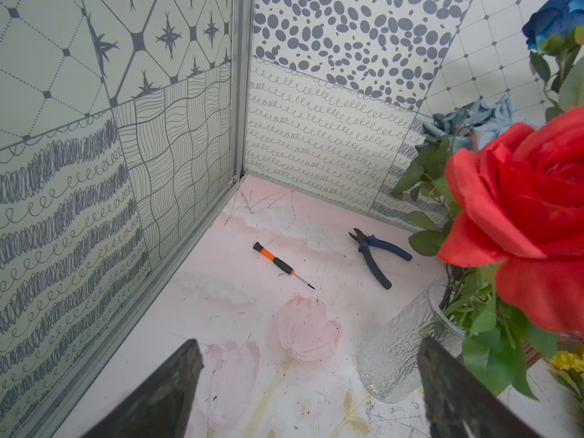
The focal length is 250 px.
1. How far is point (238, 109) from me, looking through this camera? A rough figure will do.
594 mm
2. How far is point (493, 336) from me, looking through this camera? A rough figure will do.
189 mm
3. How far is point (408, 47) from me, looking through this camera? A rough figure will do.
448 mm
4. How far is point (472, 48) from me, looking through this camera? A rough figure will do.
419 mm
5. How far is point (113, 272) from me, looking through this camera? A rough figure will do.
387 mm
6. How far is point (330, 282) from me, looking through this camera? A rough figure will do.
488 mm
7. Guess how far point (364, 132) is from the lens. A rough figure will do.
562 mm
